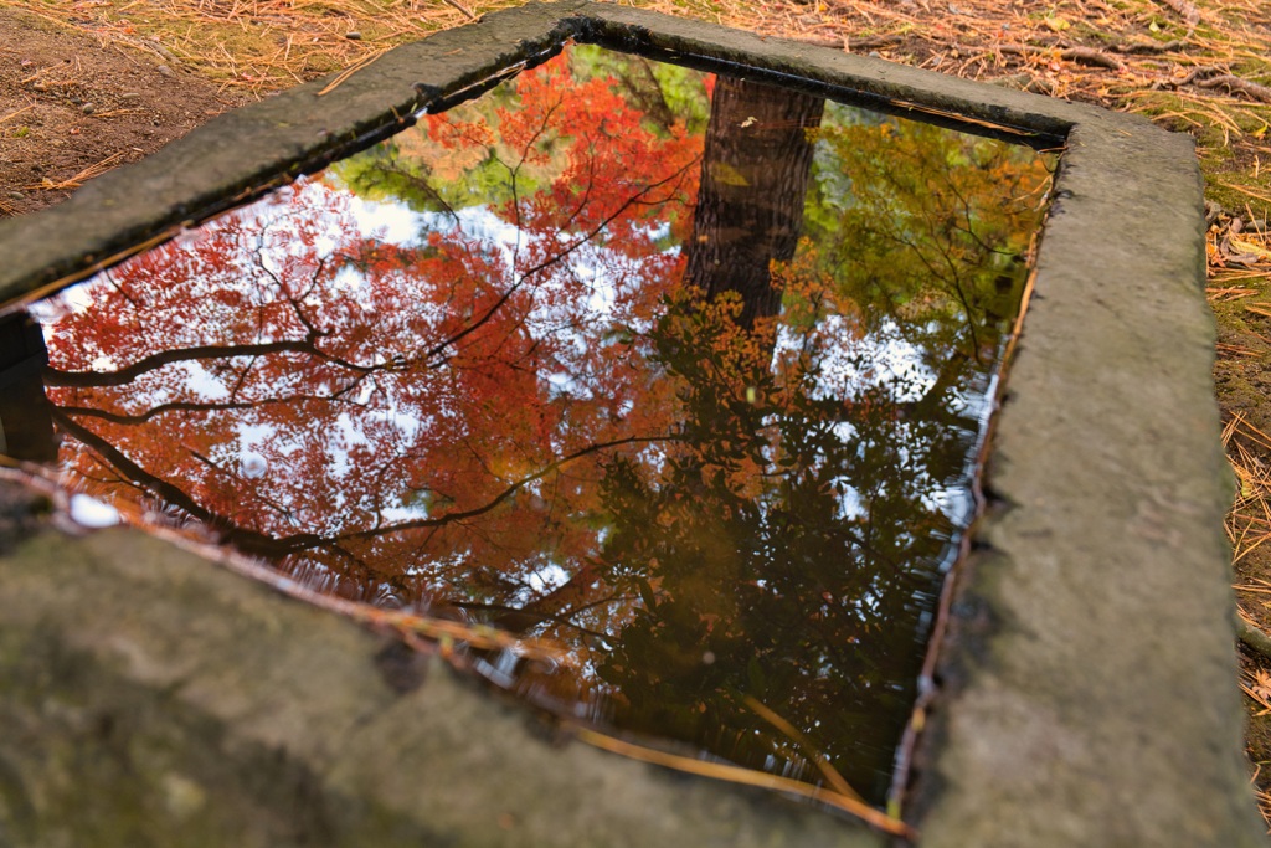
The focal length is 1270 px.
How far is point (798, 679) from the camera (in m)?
0.47
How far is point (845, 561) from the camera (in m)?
0.52
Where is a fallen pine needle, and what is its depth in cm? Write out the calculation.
Location: (746, 779)
Opposite edges: (574, 730), (914, 832)
Size in pixels = √((914 − 574)² + (832 − 730)²) = 355 px
Physical size ≈ 11.0 cm
Distance from the camera = focal length × physical size ÷ size in pixels = 1270 × 11.0 ÷ 355 = 39.4 cm
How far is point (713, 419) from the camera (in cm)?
58.9
